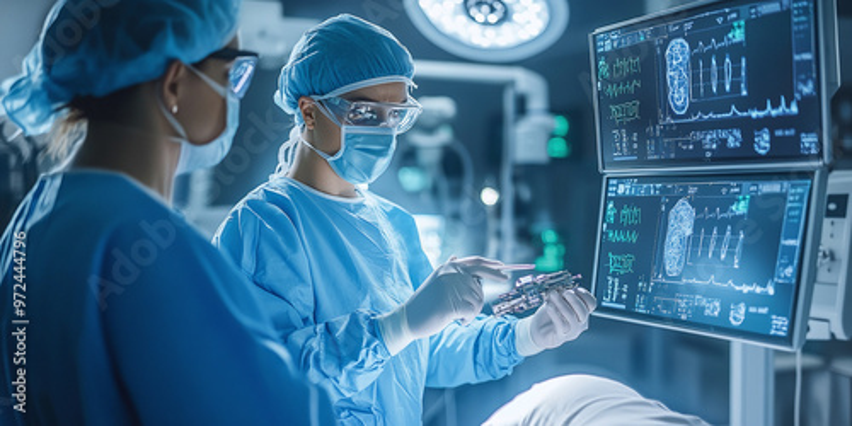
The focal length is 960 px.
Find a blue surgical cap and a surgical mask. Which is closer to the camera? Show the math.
Blue surgical cap: at (341, 62), depth ≈ 177.1 cm
Surgical mask: at (213, 147), depth ≈ 145.4 cm
Compare the depths: 145.4 < 177.1
Closer to the camera: surgical mask
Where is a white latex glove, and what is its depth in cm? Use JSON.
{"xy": [440, 302], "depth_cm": 164.9}
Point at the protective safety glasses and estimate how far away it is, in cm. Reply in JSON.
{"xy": [374, 113], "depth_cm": 180.4}
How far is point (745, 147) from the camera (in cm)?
166.4
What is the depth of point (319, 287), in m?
1.713
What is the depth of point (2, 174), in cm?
236.6
